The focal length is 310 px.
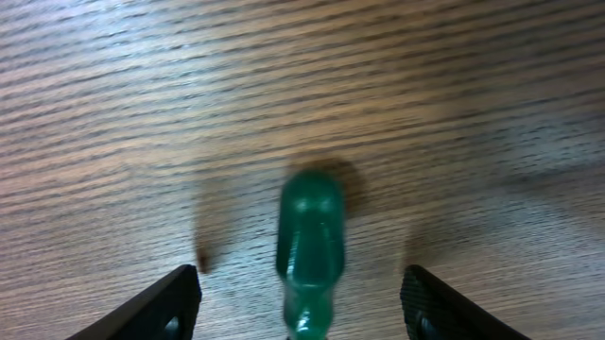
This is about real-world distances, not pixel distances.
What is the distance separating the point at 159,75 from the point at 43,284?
89mm

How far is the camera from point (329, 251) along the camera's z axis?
82 mm

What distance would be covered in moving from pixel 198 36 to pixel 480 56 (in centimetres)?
6.8

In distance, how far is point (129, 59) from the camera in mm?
75

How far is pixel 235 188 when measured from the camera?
90 millimetres

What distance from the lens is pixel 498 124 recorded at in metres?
0.081

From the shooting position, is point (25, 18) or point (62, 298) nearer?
point (25, 18)

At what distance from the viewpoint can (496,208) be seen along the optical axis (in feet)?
0.301

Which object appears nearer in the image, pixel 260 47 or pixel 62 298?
pixel 260 47

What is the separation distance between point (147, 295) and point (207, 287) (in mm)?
36

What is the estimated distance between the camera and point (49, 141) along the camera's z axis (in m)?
0.084

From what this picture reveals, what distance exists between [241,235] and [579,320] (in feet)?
0.410

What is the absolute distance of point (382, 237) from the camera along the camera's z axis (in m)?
0.096

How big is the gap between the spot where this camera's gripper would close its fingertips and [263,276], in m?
0.015

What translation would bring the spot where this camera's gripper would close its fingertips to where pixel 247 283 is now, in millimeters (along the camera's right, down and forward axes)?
(-18, 5, 9)

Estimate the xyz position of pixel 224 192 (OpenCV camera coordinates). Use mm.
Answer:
(-23, 6, 90)

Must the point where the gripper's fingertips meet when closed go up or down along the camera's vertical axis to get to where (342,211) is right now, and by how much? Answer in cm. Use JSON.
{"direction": "up", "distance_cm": 2.3}

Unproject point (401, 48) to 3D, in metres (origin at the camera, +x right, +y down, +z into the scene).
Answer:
(0.023, -0.030, 0.074)

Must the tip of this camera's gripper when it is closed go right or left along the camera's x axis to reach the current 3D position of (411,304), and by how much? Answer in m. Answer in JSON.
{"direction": "right", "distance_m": 0.032}

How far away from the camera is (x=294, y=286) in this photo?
0.084 metres

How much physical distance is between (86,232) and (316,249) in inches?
2.91

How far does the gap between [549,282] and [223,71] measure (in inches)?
4.90

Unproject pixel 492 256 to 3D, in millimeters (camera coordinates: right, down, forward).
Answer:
(62, 28, 99)

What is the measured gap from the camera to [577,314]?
0.109 meters

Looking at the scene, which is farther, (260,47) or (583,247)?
(583,247)
